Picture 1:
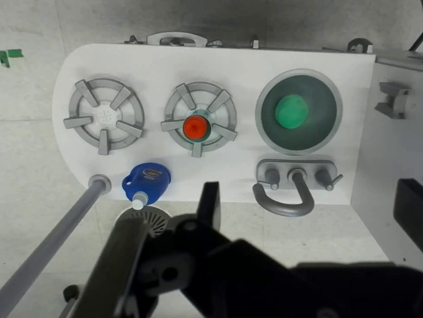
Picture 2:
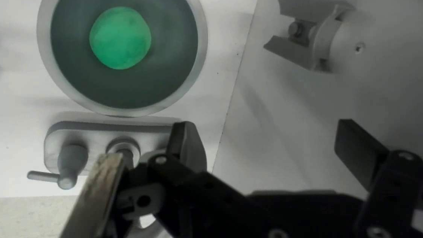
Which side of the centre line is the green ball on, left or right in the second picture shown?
Left.
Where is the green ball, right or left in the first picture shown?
Right.
